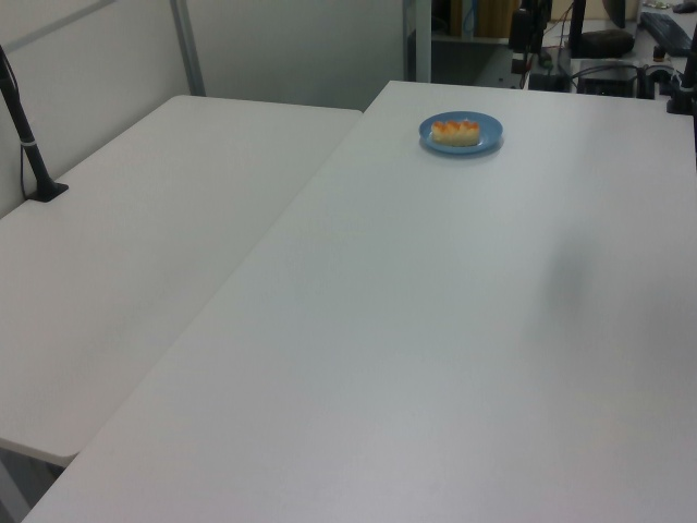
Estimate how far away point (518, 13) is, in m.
0.976
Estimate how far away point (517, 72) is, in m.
1.042
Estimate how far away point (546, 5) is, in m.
1.025
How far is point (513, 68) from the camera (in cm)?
103.9
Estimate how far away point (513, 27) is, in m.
0.988
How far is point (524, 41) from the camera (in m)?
0.991
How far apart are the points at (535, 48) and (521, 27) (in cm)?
13.1
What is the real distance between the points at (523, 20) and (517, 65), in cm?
7.6
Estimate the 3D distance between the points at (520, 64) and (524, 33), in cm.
5.7
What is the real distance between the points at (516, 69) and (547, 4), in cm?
10.5
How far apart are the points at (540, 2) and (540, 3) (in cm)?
0.2
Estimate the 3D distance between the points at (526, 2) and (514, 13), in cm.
3.2
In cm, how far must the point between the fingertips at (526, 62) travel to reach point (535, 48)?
4.4
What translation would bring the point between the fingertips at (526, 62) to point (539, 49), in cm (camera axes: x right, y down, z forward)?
2.7, -2.8, 2.1
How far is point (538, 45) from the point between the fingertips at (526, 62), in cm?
4.6
